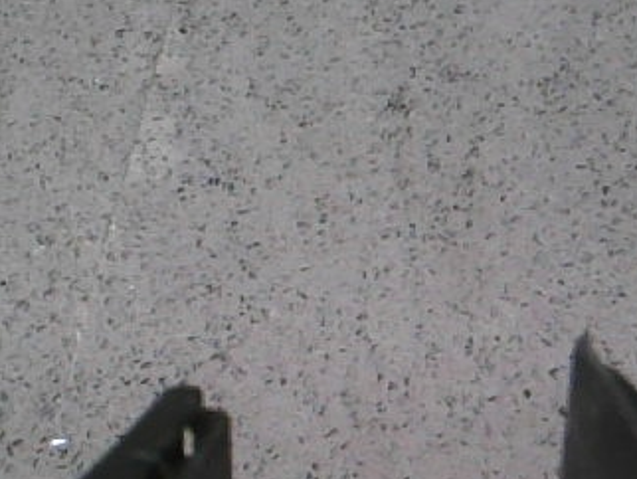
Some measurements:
> The point at [380, 62]: more than 50cm from the lens or not? True or false?
false
> Give me the range from the camera to the point at [608, 129]. [cm]
approximately 30.1cm
> Estimate the real-world distance between the point at [550, 388] and the point at [608, 129]. [cm]
approximately 8.9cm
